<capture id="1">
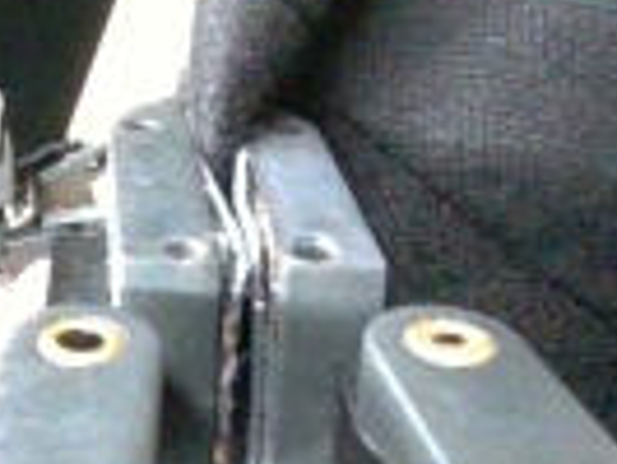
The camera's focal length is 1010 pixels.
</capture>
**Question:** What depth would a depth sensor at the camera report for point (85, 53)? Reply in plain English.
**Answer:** Close to 148.3 centimeters.

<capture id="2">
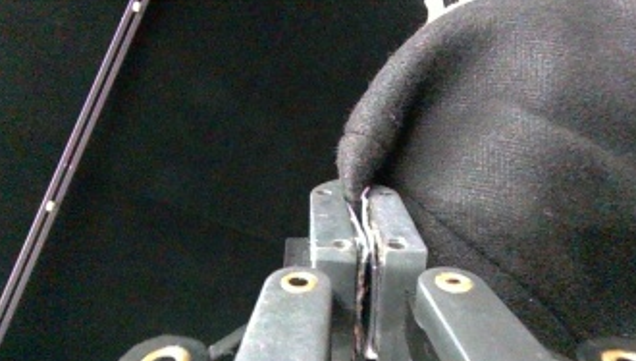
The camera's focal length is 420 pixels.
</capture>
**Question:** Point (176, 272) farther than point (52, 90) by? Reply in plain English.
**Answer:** Something like 24.6 centimeters.

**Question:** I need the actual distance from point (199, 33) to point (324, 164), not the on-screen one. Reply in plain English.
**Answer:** Somewhere around 53.7 centimeters.

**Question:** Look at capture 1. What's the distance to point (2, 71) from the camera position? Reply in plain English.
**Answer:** About 140.6 centimeters from the camera.

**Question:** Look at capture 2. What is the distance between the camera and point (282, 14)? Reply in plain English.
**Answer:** Its depth is about 120.0 centimeters.

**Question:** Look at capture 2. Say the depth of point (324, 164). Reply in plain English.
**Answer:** About 135.9 centimeters from the camera.

